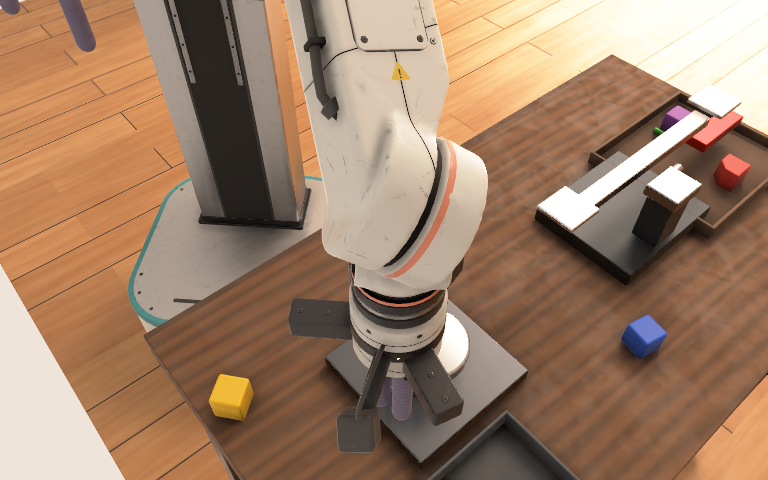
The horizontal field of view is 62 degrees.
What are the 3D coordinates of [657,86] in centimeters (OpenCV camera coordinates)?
(45.6, -25.6, 106.2)

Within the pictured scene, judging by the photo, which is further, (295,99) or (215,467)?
(295,99)

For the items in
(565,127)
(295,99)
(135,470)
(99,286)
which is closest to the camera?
(565,127)

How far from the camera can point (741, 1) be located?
2.80m

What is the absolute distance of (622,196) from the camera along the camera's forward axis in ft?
2.83

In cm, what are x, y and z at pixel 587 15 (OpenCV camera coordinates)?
(87.3, -96.3, 273.1)

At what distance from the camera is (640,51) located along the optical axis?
255.0 cm

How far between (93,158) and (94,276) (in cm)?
52.4

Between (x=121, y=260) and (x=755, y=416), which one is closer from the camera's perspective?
(x=755, y=416)

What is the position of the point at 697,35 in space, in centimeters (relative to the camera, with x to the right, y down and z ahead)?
(129.3, -84.4, 262.5)

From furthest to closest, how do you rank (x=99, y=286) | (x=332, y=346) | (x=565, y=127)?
(x=99, y=286) → (x=565, y=127) → (x=332, y=346)

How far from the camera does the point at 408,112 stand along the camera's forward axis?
1.140ft

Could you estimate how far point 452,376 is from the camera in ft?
2.12

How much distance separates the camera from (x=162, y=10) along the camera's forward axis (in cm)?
116.2

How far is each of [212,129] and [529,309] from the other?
2.858 ft

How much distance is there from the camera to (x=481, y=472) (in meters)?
0.63

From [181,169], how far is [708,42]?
212.7 centimetres

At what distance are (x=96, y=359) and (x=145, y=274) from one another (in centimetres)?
32.5

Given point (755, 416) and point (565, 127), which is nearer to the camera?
point (565, 127)

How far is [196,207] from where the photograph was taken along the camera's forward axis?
1.63m

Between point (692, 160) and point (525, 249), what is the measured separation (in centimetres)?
31.6

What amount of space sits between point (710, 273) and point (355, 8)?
0.65m

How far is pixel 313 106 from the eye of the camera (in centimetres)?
37.2
